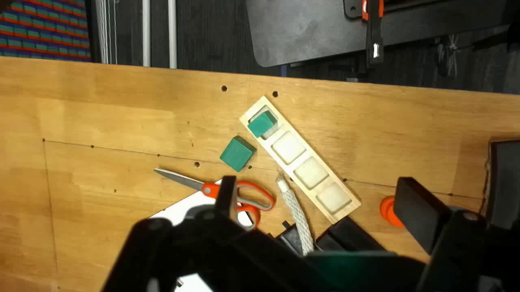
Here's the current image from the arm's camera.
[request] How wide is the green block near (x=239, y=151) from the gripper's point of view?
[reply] I'd say 0.038 m.
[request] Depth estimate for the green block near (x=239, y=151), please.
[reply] 0.452 m from the camera.
